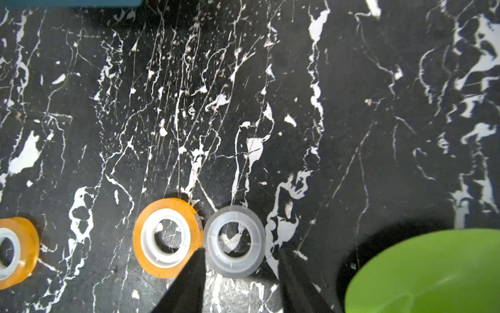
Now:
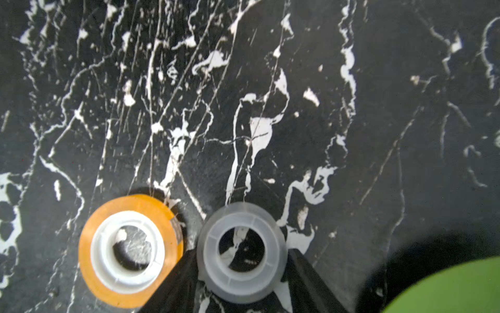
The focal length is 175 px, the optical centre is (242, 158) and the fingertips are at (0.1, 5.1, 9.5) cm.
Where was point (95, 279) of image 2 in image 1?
[144, 258]
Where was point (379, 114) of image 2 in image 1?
[342, 129]
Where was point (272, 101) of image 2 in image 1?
[262, 125]
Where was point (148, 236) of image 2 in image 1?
[179, 226]
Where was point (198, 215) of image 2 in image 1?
[212, 210]
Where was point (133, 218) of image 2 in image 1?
[168, 214]
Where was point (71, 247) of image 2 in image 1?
[125, 237]
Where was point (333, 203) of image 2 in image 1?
[312, 197]
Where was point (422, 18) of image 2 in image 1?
[369, 57]
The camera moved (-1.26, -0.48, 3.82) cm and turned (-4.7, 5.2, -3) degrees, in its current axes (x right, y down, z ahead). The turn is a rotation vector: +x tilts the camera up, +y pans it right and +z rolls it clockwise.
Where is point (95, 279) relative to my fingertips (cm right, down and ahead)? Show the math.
In image 1: (144, 258)
Lens distortion: small
Without the rotation = (144, 258) rotated by (4.7, -5.2, 3) degrees = (122, 239)
Parallax in y = 239 - 279 = -40 px
Pixels from centre = 239 - 158 = 81 px
Depth = (focal length * move down - pixels from centre * move ahead) / parallax = (175 * (-0.48) - 81 * 3.82) / (-40) = (-84 - 309.42) / (-40) = -393.42 / (-40) = 9.8 cm
Right of the camera: about -8.3 cm
Down from the camera: about 6.3 cm
From the fingertips = (right, down, depth) - fingertips = (-8.3, 6.3, 9.8) - (0.1, 5.1, 9.5) = (-8.4, 1.2, 0.3) cm
Between the fingers? no
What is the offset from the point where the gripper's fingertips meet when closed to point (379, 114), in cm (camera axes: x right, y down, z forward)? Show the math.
In image 1: (342, 129)
Lens distortion: small
Without the rotation = (342, 129) rotated by (4.7, -5.2, 3) degrees = (325, 120)
Parallax in x = 325 - 379 = -54 px
Pixels from centre = 325 - 242 = 83 px
Depth = (focal length * move right - pixels from centre * move ahead) / parallax = (175 * (-1.26) - 83 * 3.82) / (-54) = (-220.5 - 317.06) / (-54) = -537.56 / (-54) = 10.0 cm
Right of the camera = (x - centre x) * depth / focal length = (379 - 242) * 10.0 / 175 = 7.8 cm
Down from the camera = (y - centre y) * depth / focal length = (114 - 158) * 10.0 / 175 = -2.5 cm
From the fingertips = (right, down, depth) - fingertips = (7.8, -2.5, 10.0) - (0.1, 5.1, 9.5) = (7.7, -7.6, 0.5) cm
Between the fingers? no
